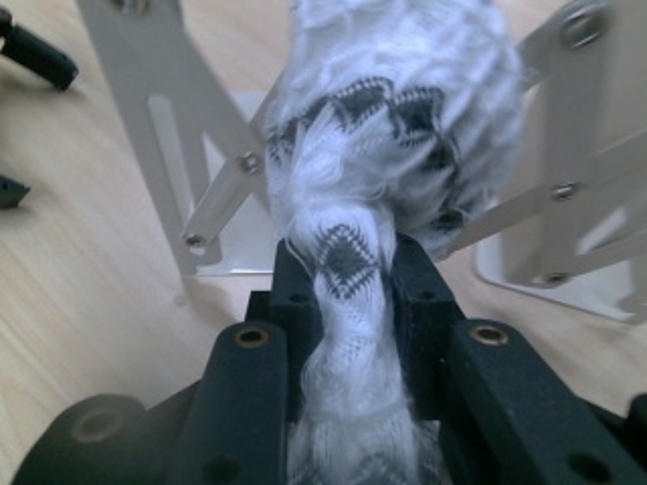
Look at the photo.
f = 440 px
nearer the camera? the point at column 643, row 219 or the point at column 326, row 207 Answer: Closer: the point at column 326, row 207
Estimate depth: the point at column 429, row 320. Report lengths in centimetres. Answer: Its depth is about 7.7 cm.
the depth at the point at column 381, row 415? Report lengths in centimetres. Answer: Estimated at 7.2 cm.
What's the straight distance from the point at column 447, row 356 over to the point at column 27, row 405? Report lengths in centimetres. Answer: The distance is about 19.0 cm.
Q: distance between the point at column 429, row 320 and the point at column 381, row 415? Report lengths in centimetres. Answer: They're about 1.8 cm apart.
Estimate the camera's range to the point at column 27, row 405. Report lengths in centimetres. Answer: Somewhere near 18.3 cm.
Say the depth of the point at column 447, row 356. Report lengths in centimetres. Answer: Looks like 7.6 cm.
